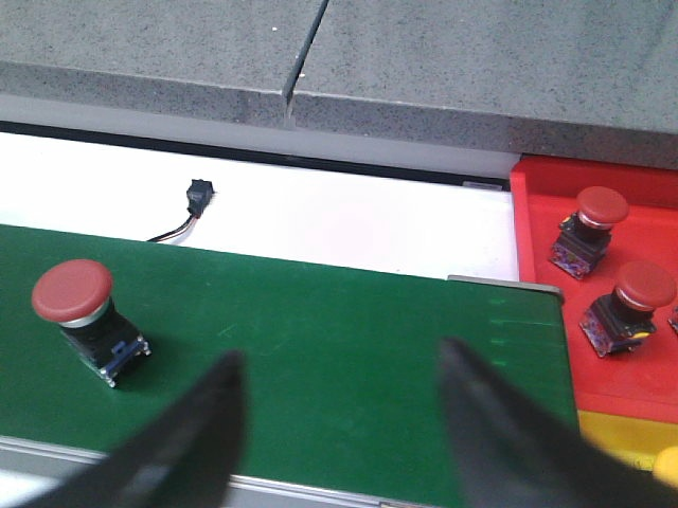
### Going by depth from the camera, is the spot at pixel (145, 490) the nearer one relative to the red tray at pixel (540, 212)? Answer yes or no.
Yes

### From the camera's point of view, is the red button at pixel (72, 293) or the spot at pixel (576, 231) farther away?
The spot at pixel (576, 231) is the more distant one.

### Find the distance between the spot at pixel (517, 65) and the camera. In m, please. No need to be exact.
0.49 meters.

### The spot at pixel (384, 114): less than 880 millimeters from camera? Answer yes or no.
Yes

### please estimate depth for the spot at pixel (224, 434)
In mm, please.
About 95 millimeters.

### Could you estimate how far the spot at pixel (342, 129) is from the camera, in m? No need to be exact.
Roughly 0.48 meters.

